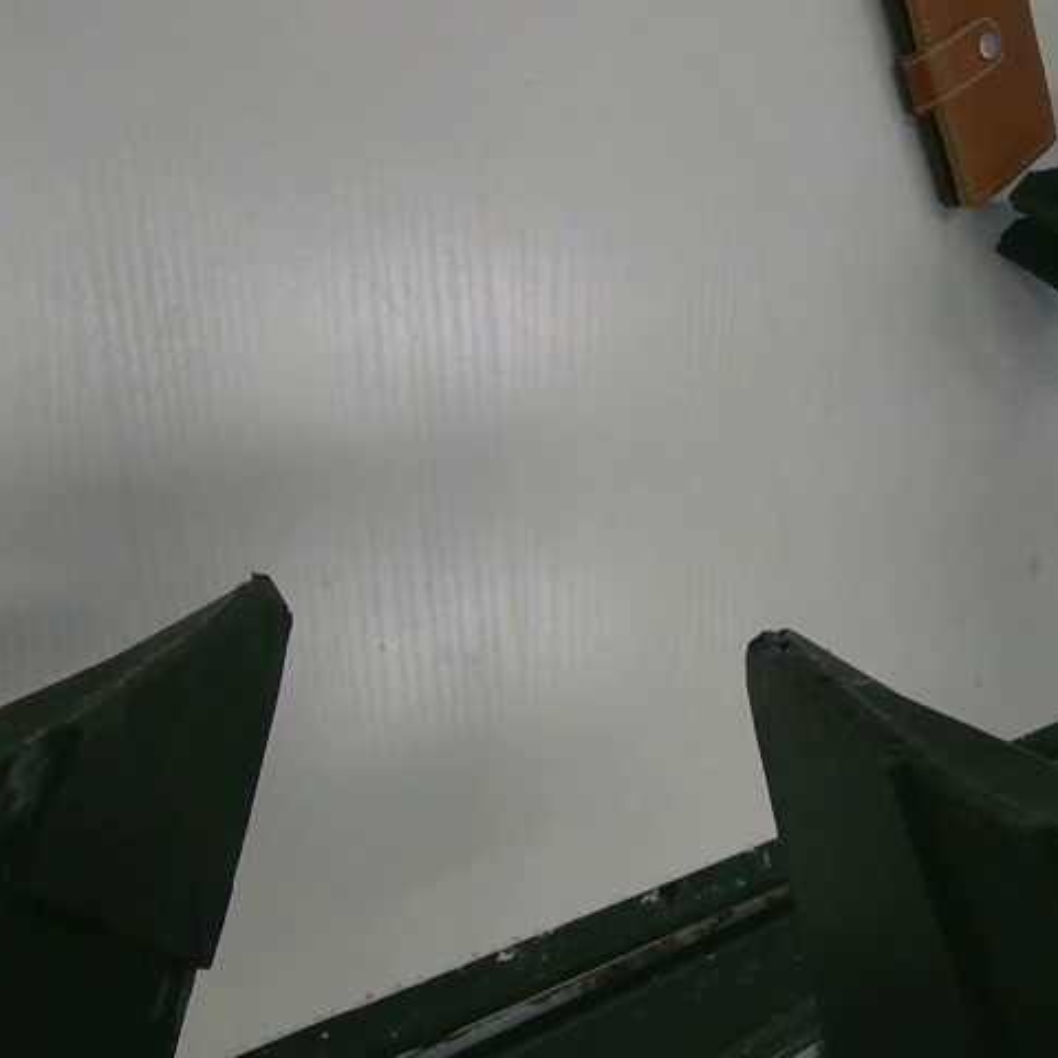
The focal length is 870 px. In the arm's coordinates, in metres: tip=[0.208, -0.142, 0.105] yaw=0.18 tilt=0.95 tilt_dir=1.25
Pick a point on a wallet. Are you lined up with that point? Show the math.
Wallet: pixel (979, 91)
Spot straight below the gripper: (326, 587)
Gap right in the image ≈ 0.252 m
Gap up in the image ≈ 0.175 m
Image right, in the arm's axes = (cos(yaw), sin(yaw)) = (cos(0.18), sin(0.18)) = (0.984, 0.179)
Image up, in the arm's axes = (-sin(yaw), cos(yaw)) = (-0.179, 0.984)
Move = gap right × image right + gap up × image up = 0.252 × (0.984, 0.179) + 0.175 × (-0.179, 0.984) = (0.217, 0.217) m
Goal = tip + move = (0.208, -0.142) + (0.217, 0.217) = (0.425, 0.075) m
Length of the move = √(0.217² + 0.217²) = 0.307 m
Lined up (within 0.02 m)? 0.307 ≥ 0.02, so no
